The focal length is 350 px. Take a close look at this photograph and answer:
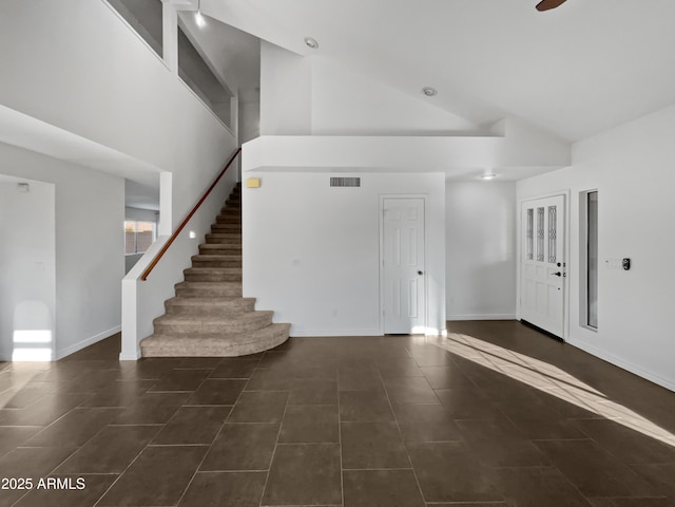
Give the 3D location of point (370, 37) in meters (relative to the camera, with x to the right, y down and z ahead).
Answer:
(0.42, -2.72, 4.39)

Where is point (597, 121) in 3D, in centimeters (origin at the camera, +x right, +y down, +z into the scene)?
(318, -161, 427)

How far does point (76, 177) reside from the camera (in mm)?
4746

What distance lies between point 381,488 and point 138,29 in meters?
7.97

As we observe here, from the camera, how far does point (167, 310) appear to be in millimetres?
5219

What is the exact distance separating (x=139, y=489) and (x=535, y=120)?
582 centimetres

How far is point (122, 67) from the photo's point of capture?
407 cm

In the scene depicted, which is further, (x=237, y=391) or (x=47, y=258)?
(x=47, y=258)

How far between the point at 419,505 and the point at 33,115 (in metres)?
4.08

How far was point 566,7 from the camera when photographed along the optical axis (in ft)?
9.65

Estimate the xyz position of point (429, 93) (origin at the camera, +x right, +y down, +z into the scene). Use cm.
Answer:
(138, -239, 521)

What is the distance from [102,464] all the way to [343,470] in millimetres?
1659

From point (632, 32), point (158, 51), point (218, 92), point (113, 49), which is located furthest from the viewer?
point (218, 92)

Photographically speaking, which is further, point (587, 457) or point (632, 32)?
point (632, 32)

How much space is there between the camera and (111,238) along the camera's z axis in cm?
556

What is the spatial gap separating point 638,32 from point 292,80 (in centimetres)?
435

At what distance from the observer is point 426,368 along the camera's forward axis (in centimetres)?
418

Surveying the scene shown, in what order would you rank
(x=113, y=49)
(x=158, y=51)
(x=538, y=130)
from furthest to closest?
(x=158, y=51)
(x=538, y=130)
(x=113, y=49)

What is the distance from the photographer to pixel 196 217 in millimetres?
6262

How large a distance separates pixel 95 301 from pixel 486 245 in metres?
6.60

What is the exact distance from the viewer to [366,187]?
219 inches

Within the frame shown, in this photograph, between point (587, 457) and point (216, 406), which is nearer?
point (587, 457)

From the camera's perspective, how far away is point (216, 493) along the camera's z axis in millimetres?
2123
